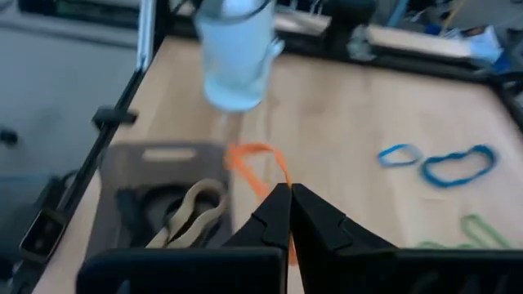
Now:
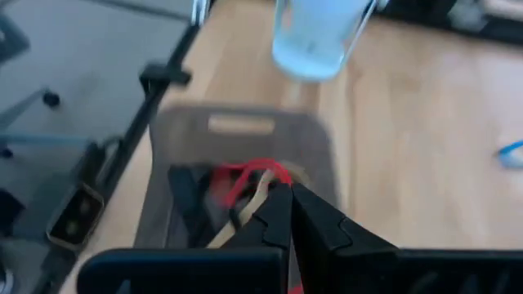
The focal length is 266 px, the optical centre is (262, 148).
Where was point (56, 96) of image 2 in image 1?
[13, 134]
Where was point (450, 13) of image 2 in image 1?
[347, 49]
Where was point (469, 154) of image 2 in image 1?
[357, 159]
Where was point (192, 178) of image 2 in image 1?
[134, 198]
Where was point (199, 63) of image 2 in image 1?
[144, 104]
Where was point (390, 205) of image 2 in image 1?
hidden
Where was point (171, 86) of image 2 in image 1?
[120, 125]
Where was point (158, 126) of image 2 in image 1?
[107, 159]
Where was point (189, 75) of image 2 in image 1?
[135, 115]
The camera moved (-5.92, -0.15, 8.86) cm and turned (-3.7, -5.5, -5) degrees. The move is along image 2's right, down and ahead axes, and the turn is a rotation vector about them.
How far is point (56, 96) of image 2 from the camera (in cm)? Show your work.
Same point in image 1: (13, 134)
Lens distortion: small
Corrected for the turn = (13, 134) rotated by (3.7, 5.5, 5) degrees = (58, 99)
Shift in y = 99 - 96 = 3 px, too small to triangulate
Estimated depth ~ 123.8 cm
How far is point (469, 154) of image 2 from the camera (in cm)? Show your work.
Same point in image 1: (357, 159)
Lens distortion: small
Corrected for the turn = (357, 159) rotated by (3.7, 5.5, 5) degrees = (386, 152)
Shift in x = 386 - 469 = -83 px
Pixels from centre = 386 - 262 = 124 px
Depth = (focal length * move right - pixels from centre * move ahead) / shift = (266 * (-5.92) - 124 * 8.86) / (-83) = (-1574.72 - 1098.64) / (-83) = -2673.36 / (-83) = 32.2 cm
